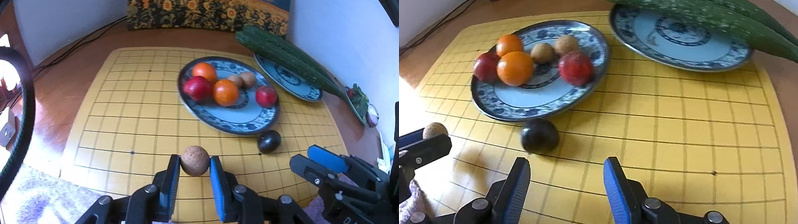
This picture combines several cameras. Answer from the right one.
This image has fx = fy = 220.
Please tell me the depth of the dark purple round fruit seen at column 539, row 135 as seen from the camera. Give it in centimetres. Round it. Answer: 15
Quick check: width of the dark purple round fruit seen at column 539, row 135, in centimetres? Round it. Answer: 3
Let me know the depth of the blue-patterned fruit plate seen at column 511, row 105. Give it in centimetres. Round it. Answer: 20
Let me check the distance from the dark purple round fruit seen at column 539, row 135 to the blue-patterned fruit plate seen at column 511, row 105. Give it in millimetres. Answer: 61
